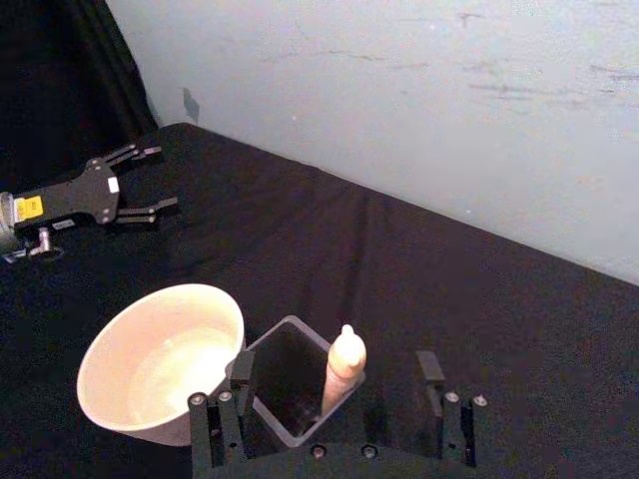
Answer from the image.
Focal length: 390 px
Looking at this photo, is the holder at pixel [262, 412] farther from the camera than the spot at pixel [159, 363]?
No.
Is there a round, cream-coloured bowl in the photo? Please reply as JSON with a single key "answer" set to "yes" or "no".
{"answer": "yes"}
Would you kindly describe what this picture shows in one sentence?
A robot gripper is above a black cloth holding a cream-coloured bowl and a dark square container with an ice-cream-cone-shaped object, while another robotic gripper rests at the left near a pale wall.
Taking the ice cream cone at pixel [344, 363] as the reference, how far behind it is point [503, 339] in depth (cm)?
16.0
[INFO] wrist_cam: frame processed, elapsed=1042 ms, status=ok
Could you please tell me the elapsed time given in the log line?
The elapsed time is 1042 ms.
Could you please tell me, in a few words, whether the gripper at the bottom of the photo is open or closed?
It is open.
